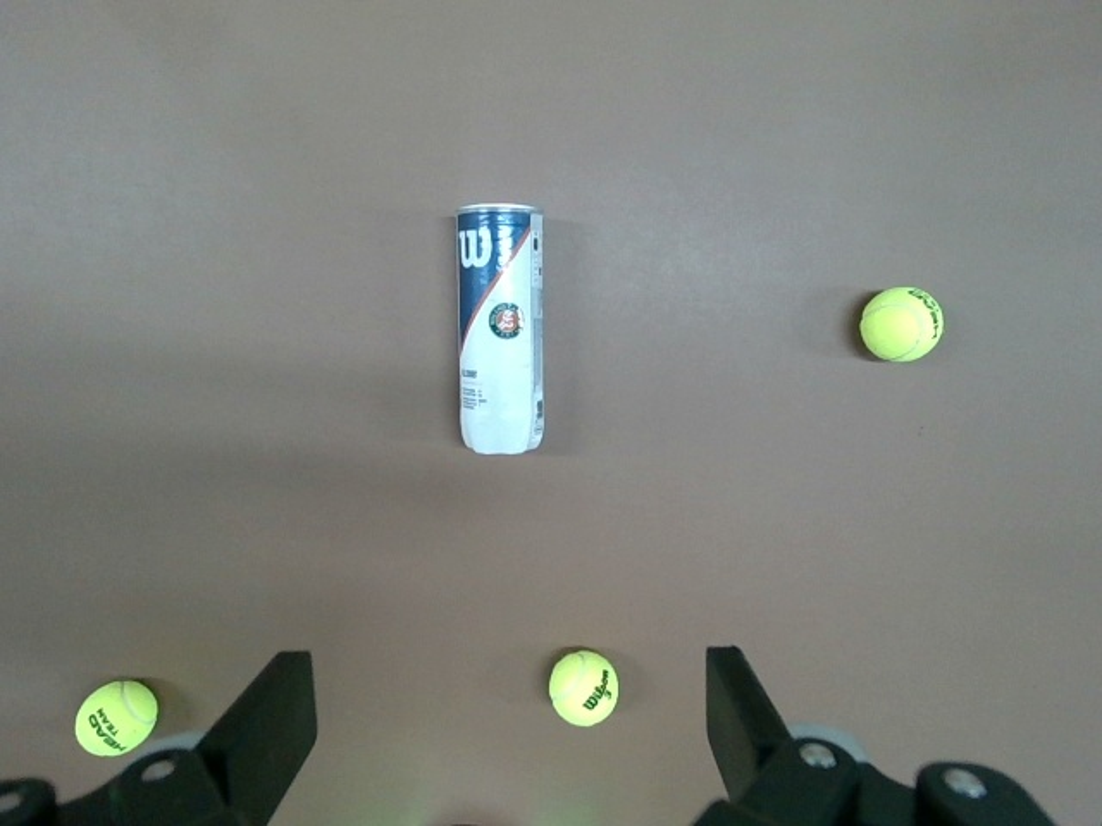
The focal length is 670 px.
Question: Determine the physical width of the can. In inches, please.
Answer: 2.8 in.

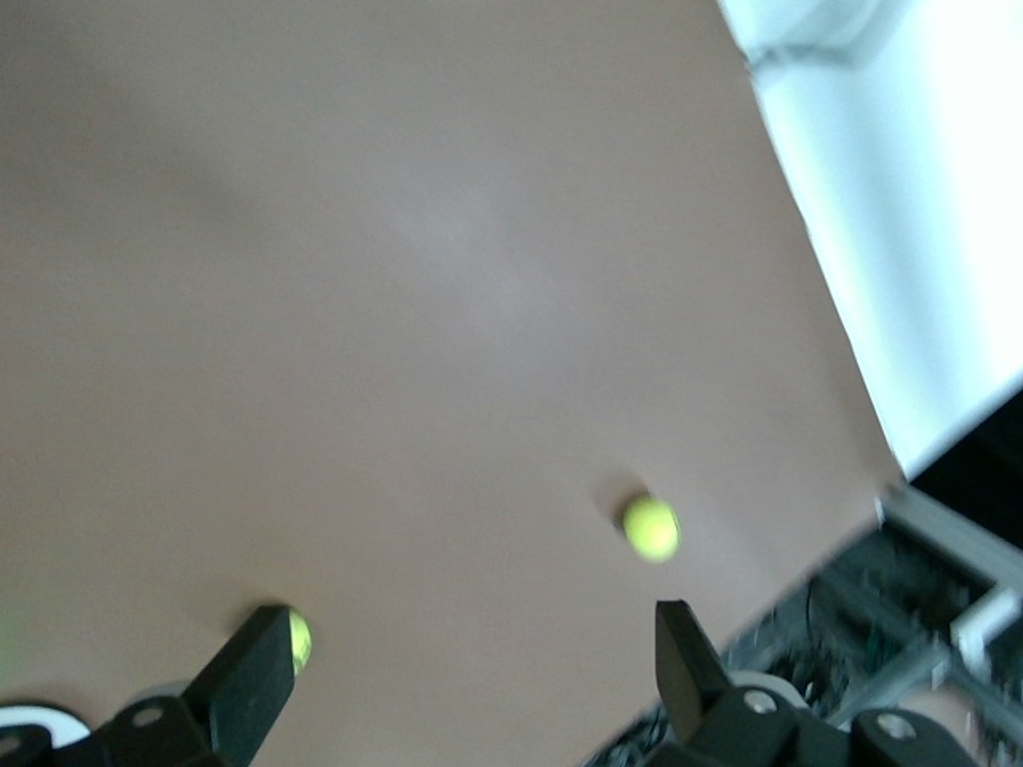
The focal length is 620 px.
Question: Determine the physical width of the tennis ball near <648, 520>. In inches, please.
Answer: 2.6 in.

